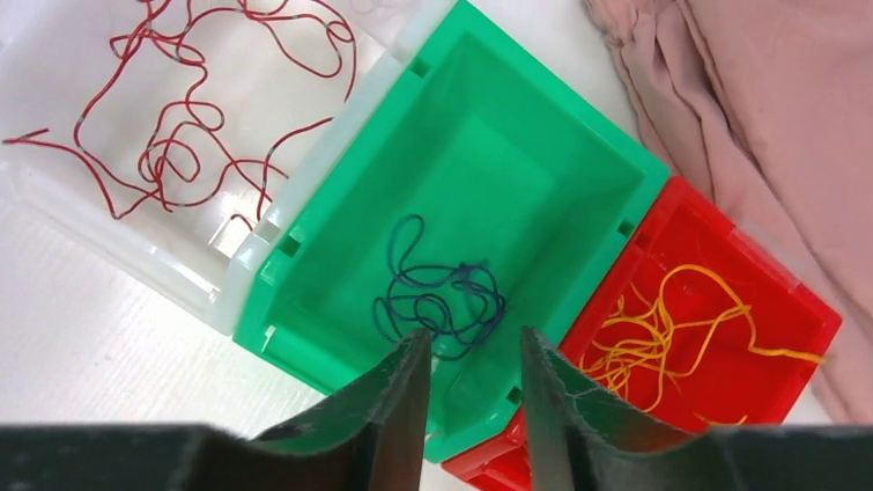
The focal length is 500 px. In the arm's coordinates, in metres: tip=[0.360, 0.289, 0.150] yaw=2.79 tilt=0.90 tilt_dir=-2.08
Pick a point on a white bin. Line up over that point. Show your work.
White bin: pixel (190, 249)
Spot straight below the gripper: (428, 308)
Error right in the image ≈ -0.116 m
Error up in the image ≈ 0.030 m
Image right, in the arm's axes = (cos(yaw), sin(yaw)) = (cos(2.79), sin(2.79)) = (-0.939, 0.344)
Image up, in the arm's axes = (-sin(yaw), cos(yaw)) = (-0.344, -0.939)
Move = error right * image right + error up * image up = -0.116 * (-0.939, 0.344) + 0.030 * (-0.344, -0.939) = (0.099, -0.068) m
Goal = tip + move = (0.360, 0.289) + (0.099, -0.068) = (0.459, 0.221) m
Distance to move = sqrt(0.099^2 + (-0.068)^2) = 0.120 m
Lined up before moving (within 0.02 m)? 0.120 >= 0.02, so no
